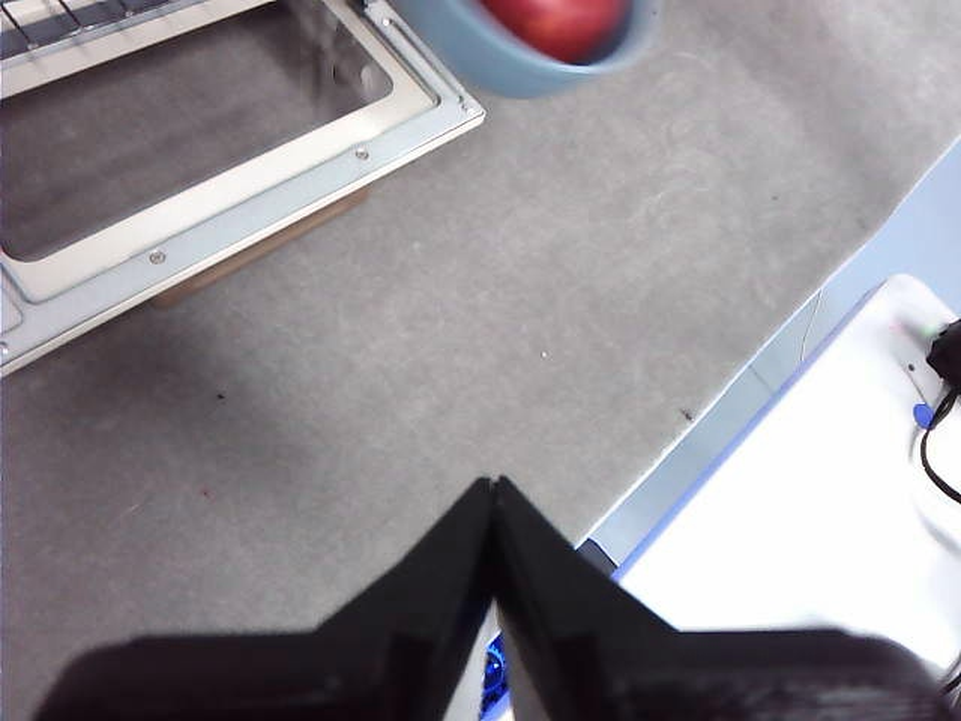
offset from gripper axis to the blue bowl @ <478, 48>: 7 mm to the left, then 93 mm up.
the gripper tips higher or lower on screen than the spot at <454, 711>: Higher.
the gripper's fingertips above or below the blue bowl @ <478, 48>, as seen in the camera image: Below.
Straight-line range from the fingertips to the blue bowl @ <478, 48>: 227 mm.
